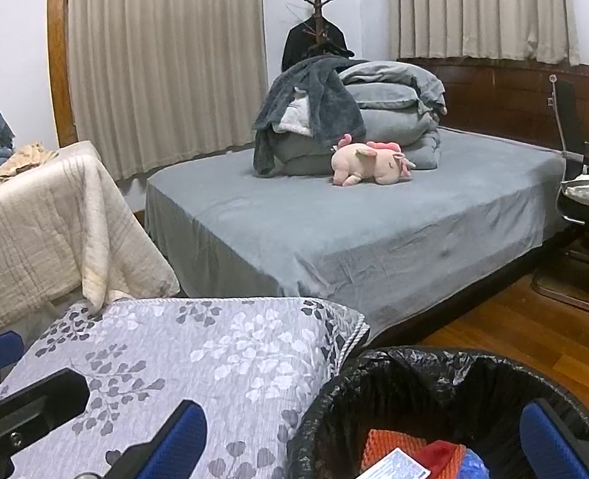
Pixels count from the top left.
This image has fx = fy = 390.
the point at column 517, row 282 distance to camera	1.47 m
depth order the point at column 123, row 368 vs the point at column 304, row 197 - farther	the point at column 304, row 197
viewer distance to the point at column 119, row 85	2.30 m
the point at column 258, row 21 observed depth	2.65 m
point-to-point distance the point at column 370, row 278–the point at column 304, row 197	0.43 m
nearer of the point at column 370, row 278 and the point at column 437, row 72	the point at column 370, row 278
